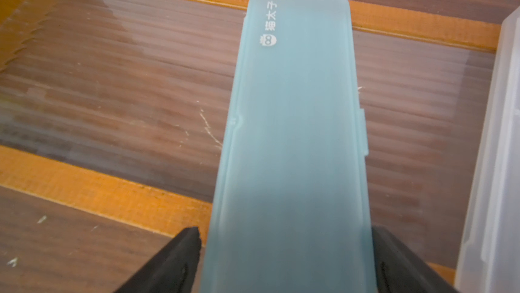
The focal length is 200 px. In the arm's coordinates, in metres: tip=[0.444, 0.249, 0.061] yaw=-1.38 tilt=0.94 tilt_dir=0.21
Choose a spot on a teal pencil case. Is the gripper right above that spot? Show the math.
Teal pencil case: at (290, 129)
Going straight down, the gripper lands at: (274, 239)
Error right in the image: about 0.009 m
Error up in the image: about 0.052 m
Image right, in the arm's axes = (cos(yaw), sin(yaw)) = (cos(-1.38), sin(-1.38)) = (0.190, -0.982)
Image up, in the arm's axes = (-sin(yaw), cos(yaw)) = (0.982, 0.190)
Move = error right * image right + error up * image up = 0.009 * (0.190, -0.982) + 0.052 * (0.982, 0.190) = (0.053, 0.001) m
Target = tip + move = (0.444, 0.249) + (0.053, 0.001) = (0.497, 0.250) m
Length of the move = sqrt(0.053^2 + 0.001^2) = 0.053 m
Lined up (within 0.02 m)? 0.053 >= 0.02, so no
